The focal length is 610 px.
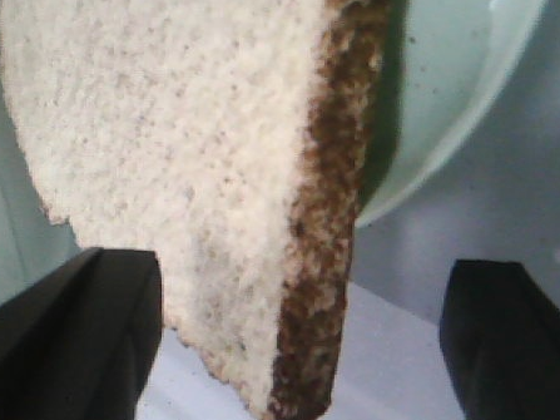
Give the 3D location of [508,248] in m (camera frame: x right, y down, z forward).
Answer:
(0.049, 0.008, 0.133)

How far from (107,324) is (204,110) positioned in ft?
0.200

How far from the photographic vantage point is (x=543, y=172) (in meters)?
0.120

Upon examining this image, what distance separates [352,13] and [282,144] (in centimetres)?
2.9

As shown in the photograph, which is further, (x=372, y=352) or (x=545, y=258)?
(x=372, y=352)

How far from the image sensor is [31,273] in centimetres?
24.3

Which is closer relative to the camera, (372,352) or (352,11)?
(352,11)

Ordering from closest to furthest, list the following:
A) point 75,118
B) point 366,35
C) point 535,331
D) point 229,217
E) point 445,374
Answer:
point 535,331 < point 366,35 < point 229,217 < point 445,374 < point 75,118

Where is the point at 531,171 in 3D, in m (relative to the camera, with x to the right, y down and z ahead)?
(0.050, -0.008, 0.121)

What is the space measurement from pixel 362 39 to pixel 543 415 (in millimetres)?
69

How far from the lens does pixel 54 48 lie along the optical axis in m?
0.179

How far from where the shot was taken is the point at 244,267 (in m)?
0.136

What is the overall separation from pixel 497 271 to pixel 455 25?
4.7 cm

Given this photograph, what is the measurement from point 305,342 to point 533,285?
49 millimetres

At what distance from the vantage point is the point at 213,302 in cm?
14.8

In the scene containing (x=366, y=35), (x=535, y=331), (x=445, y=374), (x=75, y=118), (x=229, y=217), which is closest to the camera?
(x=535, y=331)

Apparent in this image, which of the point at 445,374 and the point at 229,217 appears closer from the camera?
the point at 229,217

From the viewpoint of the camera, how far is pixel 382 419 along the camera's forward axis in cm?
18.4

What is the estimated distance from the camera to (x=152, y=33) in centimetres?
14.8

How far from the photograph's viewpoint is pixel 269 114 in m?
0.123

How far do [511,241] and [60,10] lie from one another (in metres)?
0.135

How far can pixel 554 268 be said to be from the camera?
12.6cm

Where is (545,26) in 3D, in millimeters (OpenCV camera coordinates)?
(48, -33, 108)
